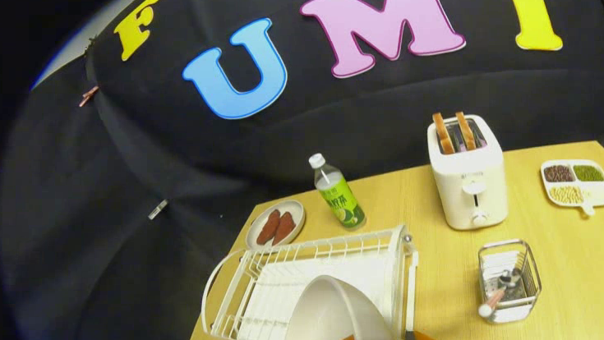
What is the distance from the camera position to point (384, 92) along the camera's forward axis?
656mm

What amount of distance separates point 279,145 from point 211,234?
53.5 cm

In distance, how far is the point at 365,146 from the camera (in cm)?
75.5

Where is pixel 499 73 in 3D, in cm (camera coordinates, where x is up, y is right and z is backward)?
(33.6, 47.2, -53.7)

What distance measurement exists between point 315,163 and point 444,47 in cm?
46.0

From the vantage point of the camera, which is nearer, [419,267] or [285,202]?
[419,267]

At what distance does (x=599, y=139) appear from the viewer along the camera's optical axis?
1.626 ft

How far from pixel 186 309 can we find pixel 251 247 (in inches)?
21.00

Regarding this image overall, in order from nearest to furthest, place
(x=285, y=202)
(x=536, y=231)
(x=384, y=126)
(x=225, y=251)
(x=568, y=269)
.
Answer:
(x=568, y=269) → (x=536, y=231) → (x=384, y=126) → (x=285, y=202) → (x=225, y=251)

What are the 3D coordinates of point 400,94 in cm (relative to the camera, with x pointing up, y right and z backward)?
(23.7, 23.5, -64.7)

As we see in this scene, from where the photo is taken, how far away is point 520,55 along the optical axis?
1.595 ft

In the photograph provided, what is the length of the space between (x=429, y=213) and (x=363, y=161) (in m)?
0.302

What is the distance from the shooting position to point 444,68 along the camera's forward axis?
0.577 metres

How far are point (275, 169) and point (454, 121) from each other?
0.553 meters

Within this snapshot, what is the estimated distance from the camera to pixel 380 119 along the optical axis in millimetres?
699

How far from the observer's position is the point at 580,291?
0.604 feet

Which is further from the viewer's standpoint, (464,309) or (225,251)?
(225,251)

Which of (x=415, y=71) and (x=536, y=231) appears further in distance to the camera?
(x=415, y=71)

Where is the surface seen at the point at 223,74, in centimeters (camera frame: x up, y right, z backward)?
(31.9, -24.3, -70.8)

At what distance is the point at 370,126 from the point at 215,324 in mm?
657

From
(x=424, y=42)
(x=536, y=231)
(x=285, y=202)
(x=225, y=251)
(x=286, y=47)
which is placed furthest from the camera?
(x=225, y=251)

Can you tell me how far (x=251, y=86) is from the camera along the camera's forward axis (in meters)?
0.718

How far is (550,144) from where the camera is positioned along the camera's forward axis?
0.581 meters
